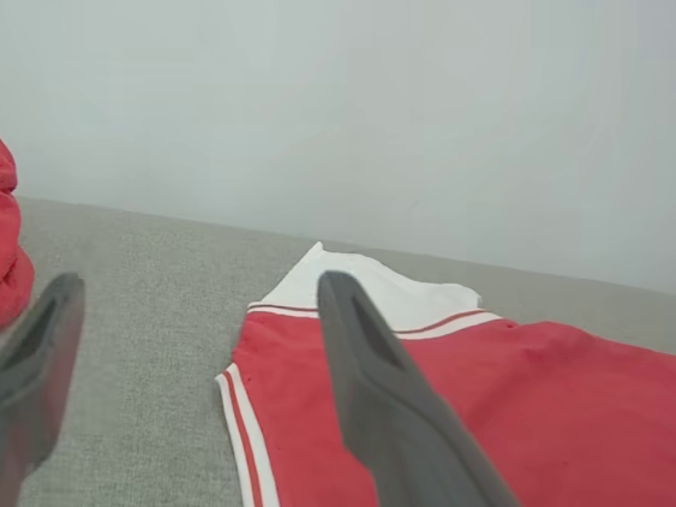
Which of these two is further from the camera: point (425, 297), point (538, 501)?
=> point (425, 297)
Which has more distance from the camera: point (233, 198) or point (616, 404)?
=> point (233, 198)
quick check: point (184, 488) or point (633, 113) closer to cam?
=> point (184, 488)
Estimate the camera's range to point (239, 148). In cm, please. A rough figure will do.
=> around 62 cm
